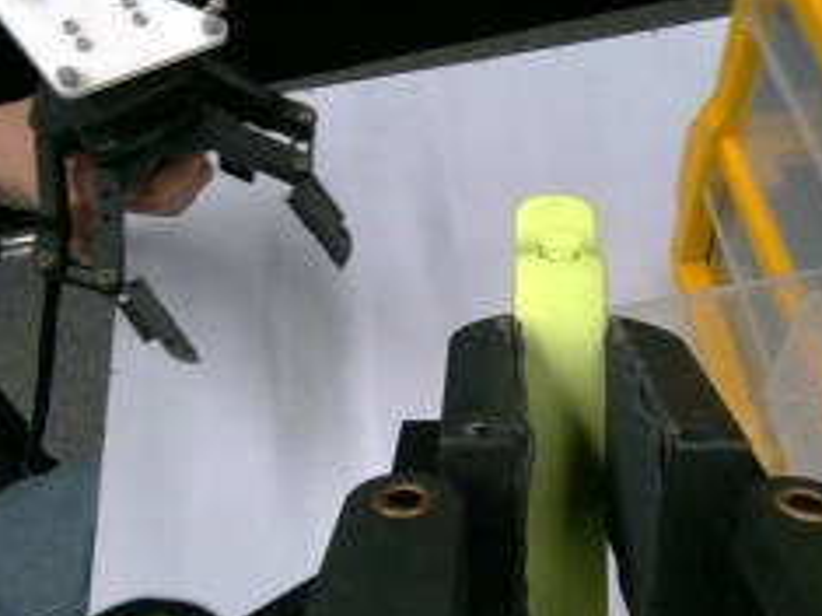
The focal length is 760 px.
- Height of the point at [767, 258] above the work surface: 11.8 centimeters.
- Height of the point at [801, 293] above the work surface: 19.3 centimeters.
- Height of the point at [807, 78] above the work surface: 19.7 centimeters.
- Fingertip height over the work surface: 27.6 centimeters.
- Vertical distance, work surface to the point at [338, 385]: 0.0 centimeters.
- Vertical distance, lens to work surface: 37.7 centimeters.
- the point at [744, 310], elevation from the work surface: 19.0 centimeters.
